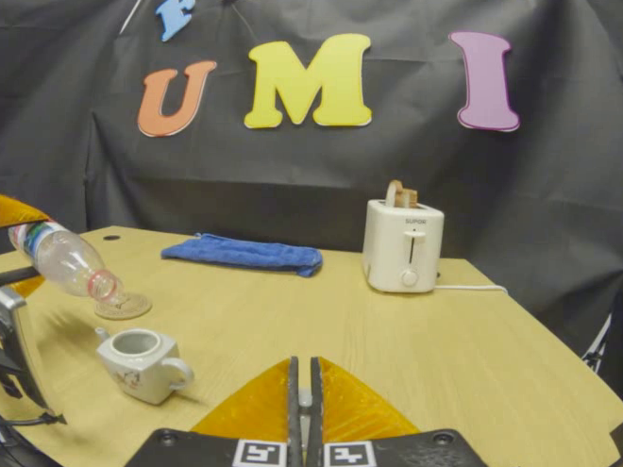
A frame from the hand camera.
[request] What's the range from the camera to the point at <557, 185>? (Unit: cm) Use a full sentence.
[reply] From the viewpoint of this photo, the point at <557, 185> is 51.3 cm away.
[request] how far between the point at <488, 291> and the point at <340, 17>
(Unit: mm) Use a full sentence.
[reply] A straight line from the point at <488, 291> to the point at <340, 17> would be 861 mm long.
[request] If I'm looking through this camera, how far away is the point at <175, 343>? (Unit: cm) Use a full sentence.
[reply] In this image, the depth of the point at <175, 343> is roughly 21.9 cm.
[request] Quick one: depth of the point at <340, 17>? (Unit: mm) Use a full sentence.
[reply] The range from the camera to the point at <340, 17> is 634 mm.
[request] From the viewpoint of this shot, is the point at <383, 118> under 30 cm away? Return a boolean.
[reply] False
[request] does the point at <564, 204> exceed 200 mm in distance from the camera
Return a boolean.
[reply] True
